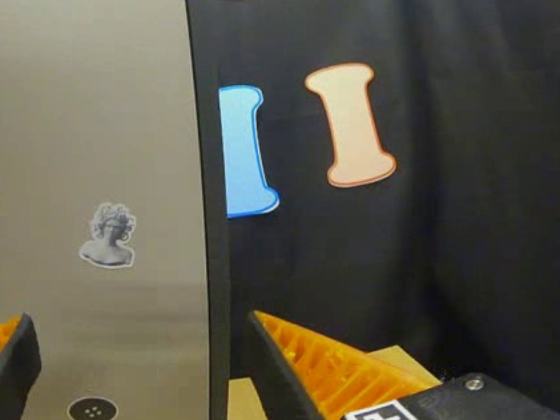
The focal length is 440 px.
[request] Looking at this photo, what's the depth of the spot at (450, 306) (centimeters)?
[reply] I'd say 97.2 cm.
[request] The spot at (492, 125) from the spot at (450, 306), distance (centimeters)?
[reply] Somewhere around 47.0 cm.
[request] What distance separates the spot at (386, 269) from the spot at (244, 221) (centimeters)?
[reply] Around 36.4 cm.
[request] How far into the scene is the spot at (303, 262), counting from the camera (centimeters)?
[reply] Roughly 92.9 cm.
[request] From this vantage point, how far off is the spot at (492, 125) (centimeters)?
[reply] About 87.6 cm.
